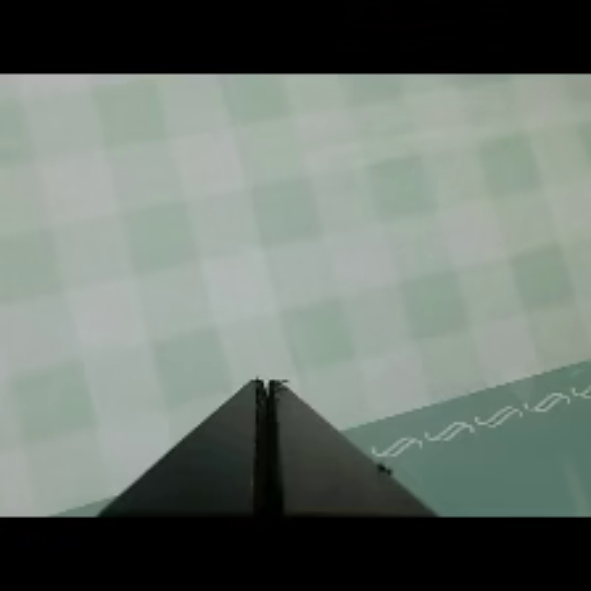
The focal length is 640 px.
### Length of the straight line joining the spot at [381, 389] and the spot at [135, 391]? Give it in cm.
14.5

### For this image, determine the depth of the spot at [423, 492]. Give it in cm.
38.0

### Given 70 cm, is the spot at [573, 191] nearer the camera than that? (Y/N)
Y.

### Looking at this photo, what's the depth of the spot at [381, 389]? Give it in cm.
38.4

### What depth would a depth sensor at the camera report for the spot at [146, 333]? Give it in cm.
36.2

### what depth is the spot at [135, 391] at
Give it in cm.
35.7

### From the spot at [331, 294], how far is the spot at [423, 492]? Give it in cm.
13.1

